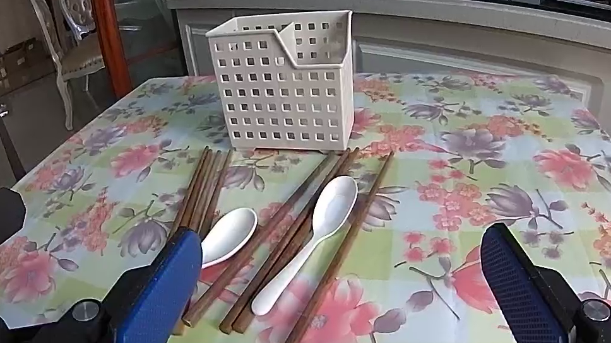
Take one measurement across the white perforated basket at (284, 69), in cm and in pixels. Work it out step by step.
Real size ≈ 16.2 cm
Edges: (278, 14), (281, 147)
Size in pixels = √((281 − 278)² + (147 − 14)²) = 133 px
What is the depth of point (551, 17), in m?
0.647
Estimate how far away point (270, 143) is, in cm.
45.2
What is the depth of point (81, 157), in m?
0.473
